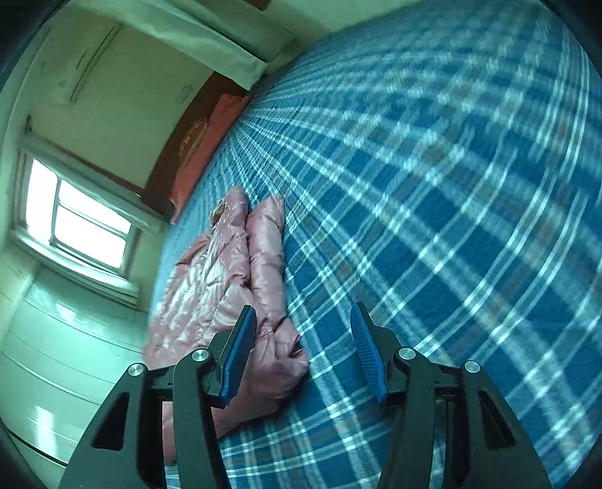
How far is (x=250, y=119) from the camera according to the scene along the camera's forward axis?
28.91 inches

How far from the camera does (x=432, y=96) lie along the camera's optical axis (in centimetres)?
14.2

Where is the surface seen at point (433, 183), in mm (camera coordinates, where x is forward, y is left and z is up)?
(121, -79, 42)

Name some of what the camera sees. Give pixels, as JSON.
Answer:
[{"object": "window", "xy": [78, 222]}]

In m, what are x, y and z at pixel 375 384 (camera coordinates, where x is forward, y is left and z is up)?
(0.071, -0.026, -0.048)

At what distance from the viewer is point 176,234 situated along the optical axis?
0.98m

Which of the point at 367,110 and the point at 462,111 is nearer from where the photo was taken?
the point at 462,111

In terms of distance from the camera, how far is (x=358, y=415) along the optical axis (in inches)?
3.88

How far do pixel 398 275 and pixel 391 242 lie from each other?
0.073 ft

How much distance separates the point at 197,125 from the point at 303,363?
1600 mm

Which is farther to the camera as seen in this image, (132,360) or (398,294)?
(132,360)

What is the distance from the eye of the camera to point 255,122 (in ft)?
2.04

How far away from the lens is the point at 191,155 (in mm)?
1288

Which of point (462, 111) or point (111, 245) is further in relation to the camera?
point (111, 245)

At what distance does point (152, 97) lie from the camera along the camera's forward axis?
4.064 feet

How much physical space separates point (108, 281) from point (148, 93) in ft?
6.16

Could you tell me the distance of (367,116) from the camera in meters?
0.20

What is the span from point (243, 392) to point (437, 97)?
26.4 cm
